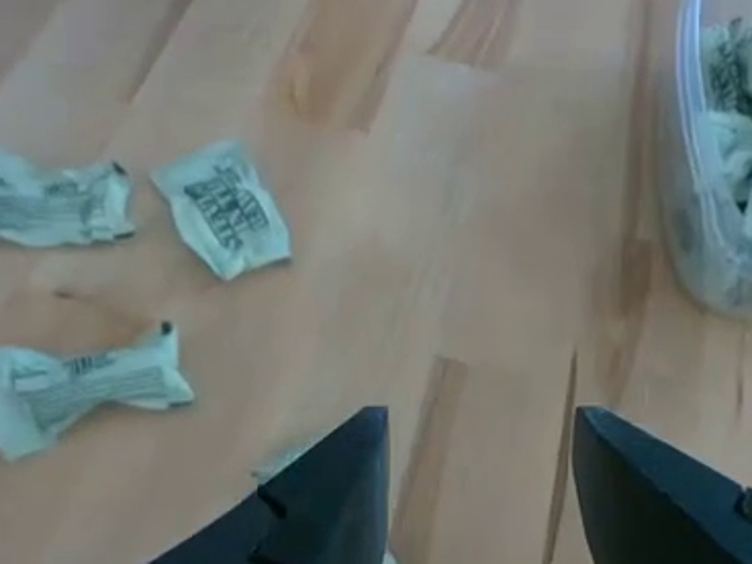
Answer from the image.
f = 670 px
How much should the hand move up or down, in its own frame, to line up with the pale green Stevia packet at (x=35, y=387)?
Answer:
2.3 cm down.
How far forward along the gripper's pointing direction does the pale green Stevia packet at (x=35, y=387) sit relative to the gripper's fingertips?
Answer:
Roughly 6.9 cm.
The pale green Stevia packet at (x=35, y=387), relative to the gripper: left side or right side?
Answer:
Left.
